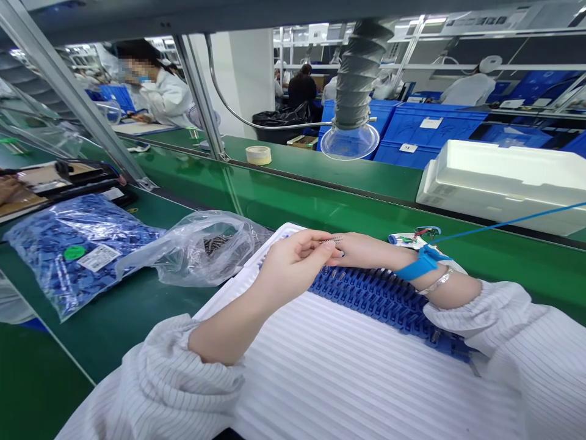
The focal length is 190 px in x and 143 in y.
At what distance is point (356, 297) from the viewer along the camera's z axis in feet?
0.97

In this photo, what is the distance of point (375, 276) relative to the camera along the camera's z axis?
0.32m

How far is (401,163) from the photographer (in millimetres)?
1687

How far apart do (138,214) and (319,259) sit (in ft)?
2.19

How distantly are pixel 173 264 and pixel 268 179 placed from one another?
0.68m

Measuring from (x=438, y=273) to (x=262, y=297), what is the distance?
7.66 inches

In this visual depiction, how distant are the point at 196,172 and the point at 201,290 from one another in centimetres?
173.4

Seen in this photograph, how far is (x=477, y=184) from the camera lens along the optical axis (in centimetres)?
48.8

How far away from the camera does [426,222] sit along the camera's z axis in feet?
2.26

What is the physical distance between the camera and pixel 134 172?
571 mm

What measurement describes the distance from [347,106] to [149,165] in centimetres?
107.8

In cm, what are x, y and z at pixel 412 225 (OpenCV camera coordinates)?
(43.4, 2.7, 71.1)

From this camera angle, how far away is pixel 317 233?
212 millimetres

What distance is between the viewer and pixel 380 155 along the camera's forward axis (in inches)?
67.14

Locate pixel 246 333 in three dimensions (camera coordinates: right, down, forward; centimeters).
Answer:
(-4.5, 14.4, 17.6)

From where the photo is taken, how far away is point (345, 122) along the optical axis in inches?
19.60

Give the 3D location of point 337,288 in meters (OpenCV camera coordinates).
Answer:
(0.071, 0.148, 0.307)
